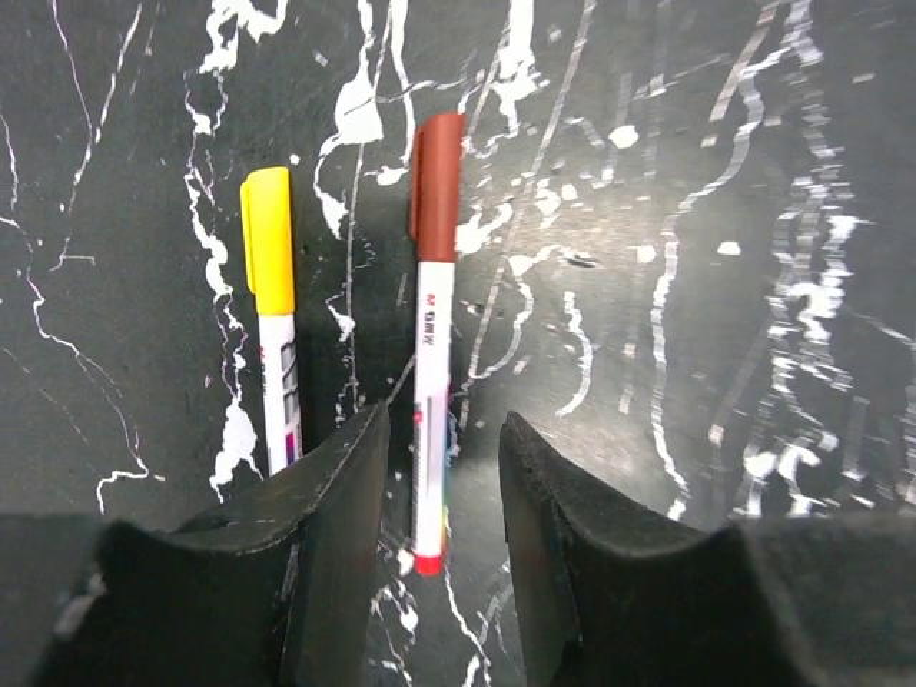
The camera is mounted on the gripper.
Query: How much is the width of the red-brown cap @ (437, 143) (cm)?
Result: 1.4 centimetres
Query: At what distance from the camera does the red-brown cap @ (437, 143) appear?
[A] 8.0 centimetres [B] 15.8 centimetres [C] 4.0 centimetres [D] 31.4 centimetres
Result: [B]
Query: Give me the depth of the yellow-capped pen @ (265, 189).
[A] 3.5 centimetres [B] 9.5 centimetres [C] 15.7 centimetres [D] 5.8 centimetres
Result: [C]
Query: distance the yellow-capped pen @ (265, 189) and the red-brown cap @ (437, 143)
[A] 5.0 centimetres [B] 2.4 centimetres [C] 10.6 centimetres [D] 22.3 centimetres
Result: [A]
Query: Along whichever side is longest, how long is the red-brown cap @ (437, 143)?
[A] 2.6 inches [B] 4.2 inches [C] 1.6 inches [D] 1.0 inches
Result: [C]
